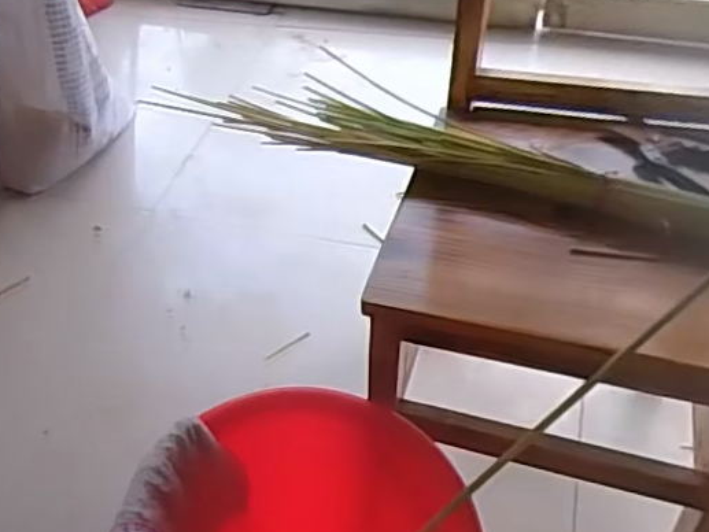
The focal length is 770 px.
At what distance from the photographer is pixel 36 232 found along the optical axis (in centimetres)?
148.6

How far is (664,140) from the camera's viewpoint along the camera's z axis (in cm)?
91.2

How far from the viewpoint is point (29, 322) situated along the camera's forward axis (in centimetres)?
125.0

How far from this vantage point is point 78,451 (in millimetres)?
1117

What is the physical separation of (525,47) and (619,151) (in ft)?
4.413

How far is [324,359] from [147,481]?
0.651 meters

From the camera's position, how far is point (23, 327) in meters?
1.246

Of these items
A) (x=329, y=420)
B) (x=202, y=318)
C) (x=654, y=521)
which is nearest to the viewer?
(x=329, y=420)

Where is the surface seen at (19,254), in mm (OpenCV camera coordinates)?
(-661, -23, 1448)

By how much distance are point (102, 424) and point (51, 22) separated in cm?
76.9

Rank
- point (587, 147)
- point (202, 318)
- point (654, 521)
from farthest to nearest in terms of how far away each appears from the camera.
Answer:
point (202, 318) > point (654, 521) > point (587, 147)

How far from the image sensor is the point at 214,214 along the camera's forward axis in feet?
4.953

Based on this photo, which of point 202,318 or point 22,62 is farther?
point 22,62

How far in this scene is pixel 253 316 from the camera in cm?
136.6

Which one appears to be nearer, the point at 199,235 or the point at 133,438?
the point at 133,438

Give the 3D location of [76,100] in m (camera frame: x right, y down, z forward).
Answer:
(-0.558, -0.333, 1.493)

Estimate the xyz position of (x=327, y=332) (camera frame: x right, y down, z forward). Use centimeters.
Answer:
(-5.3, 12.0, 139.9)

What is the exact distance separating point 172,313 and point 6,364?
29.1 cm

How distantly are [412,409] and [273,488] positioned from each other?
0.186m

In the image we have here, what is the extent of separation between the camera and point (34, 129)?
1521 millimetres

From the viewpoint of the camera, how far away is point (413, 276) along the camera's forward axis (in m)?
0.773

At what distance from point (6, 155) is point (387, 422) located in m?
1.162

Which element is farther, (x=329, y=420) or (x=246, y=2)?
(x=246, y=2)
